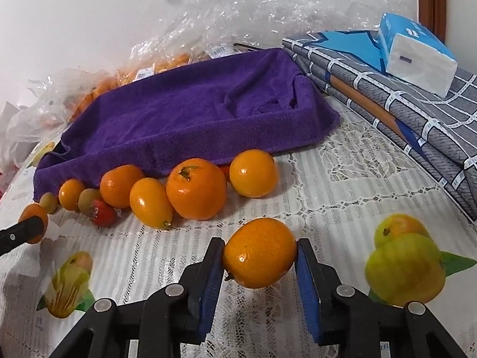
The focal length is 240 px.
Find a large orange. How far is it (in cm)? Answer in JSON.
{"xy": [197, 184], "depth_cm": 14.9}
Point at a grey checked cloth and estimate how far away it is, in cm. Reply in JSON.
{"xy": [432, 131], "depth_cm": 14.0}
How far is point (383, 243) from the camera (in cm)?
13.2
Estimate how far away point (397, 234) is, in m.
0.133
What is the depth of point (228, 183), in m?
0.189
